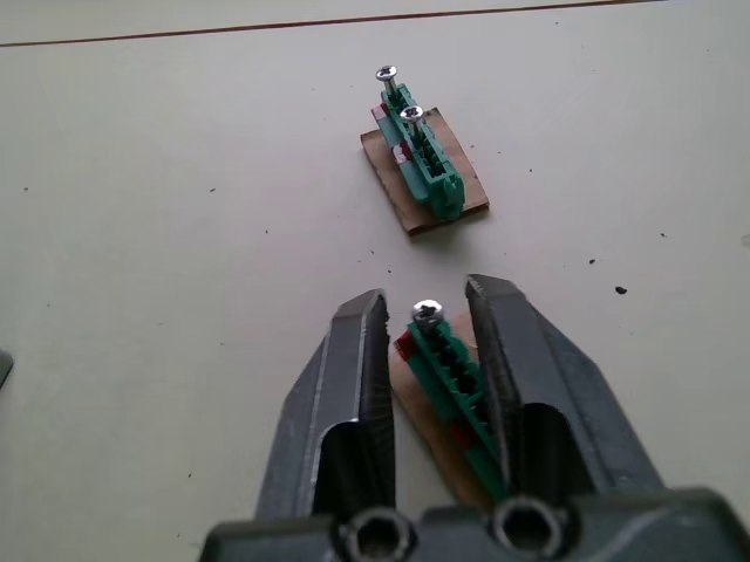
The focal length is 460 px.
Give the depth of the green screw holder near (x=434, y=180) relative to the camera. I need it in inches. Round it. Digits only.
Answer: 5
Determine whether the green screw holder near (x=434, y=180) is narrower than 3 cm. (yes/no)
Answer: yes
